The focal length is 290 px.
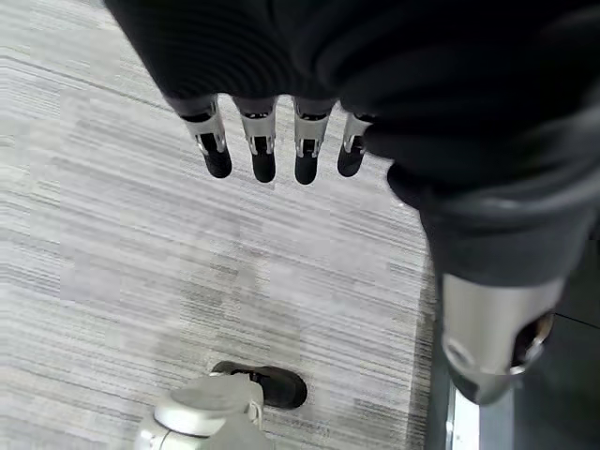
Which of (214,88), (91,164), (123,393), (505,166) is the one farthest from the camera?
(91,164)

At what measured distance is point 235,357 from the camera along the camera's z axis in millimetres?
582

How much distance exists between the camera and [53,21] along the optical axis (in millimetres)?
748

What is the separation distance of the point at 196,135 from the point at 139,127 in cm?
68.9

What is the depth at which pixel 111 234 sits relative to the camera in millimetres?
605

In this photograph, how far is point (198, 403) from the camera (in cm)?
26.1

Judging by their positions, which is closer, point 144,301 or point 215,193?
point 144,301

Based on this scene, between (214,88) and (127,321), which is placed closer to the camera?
(214,88)

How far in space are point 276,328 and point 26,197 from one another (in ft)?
1.887

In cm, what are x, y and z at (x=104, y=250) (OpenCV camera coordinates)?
(-40.9, 1.8, 59.3)

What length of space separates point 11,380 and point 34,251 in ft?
0.758

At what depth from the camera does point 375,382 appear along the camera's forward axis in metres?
0.621

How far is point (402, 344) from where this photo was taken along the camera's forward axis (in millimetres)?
657

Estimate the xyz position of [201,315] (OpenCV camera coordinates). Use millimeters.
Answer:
(-215, 149, 593)

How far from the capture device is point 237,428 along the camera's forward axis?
22.8 centimetres

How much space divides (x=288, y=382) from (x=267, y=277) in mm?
212

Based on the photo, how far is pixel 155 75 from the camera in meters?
0.078

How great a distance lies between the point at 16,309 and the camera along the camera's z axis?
531 millimetres

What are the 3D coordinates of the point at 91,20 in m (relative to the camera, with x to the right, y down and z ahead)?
(-0.574, -0.589, 0.771)

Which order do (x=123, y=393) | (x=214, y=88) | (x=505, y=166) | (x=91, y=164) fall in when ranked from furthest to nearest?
1. (x=91, y=164)
2. (x=123, y=393)
3. (x=214, y=88)
4. (x=505, y=166)

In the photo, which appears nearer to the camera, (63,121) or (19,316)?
(19,316)

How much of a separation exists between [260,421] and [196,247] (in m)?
0.430

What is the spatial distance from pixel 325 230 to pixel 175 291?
35.4 cm
